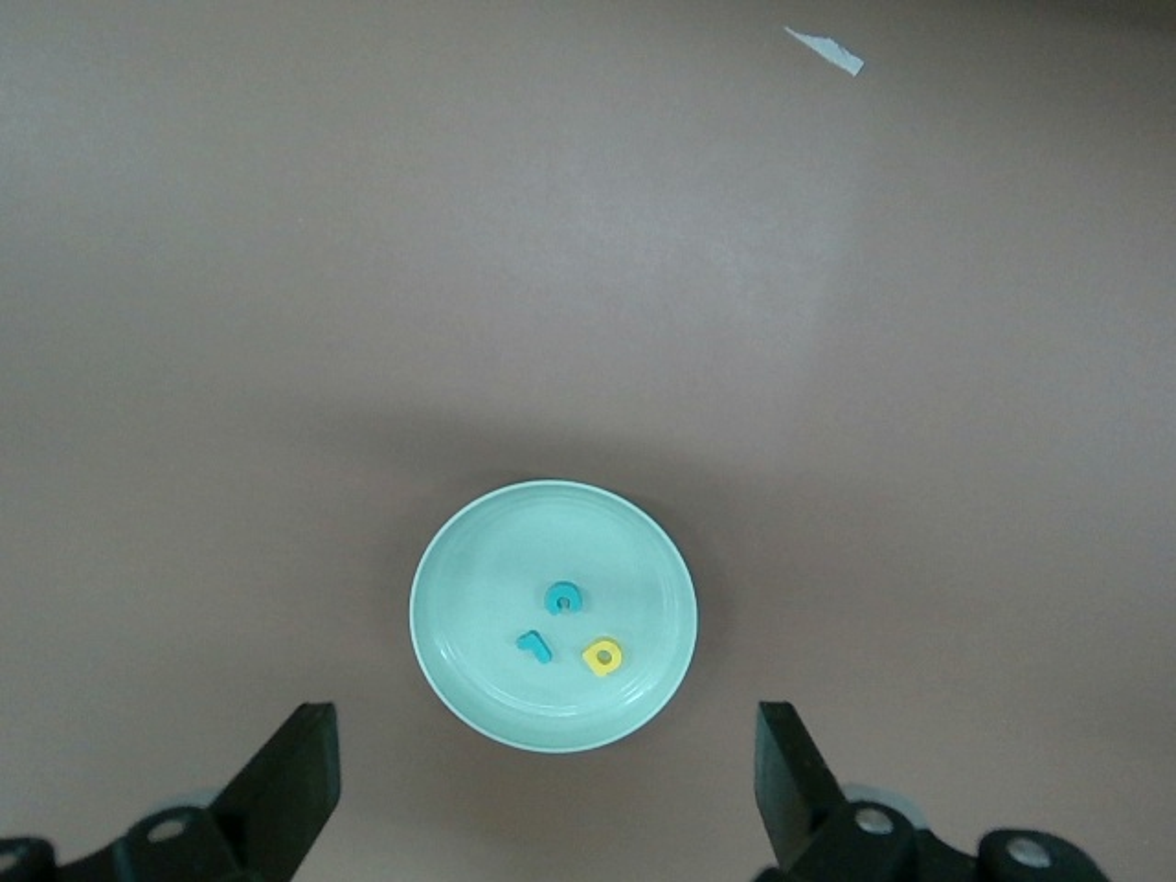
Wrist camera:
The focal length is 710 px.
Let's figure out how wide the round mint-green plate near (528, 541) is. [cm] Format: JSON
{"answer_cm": 19.6}
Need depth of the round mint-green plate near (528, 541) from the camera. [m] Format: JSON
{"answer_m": 0.502}
